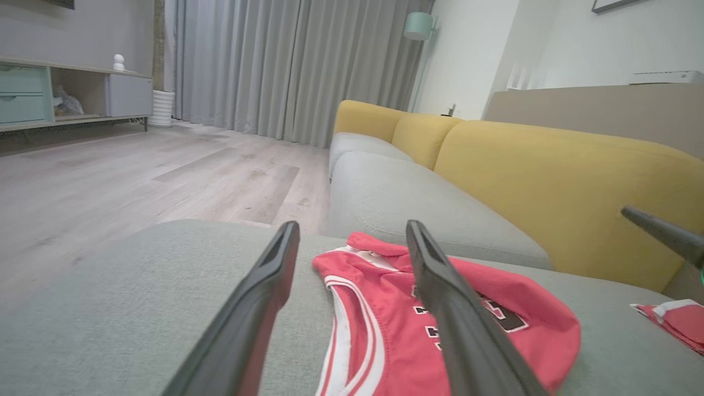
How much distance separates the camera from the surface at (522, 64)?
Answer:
1.67m.
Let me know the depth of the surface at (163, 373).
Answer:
0.19m.
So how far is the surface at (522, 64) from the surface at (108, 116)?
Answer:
2.90m.
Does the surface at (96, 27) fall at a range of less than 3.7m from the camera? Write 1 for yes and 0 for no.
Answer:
1
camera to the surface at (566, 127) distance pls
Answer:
1.13m.
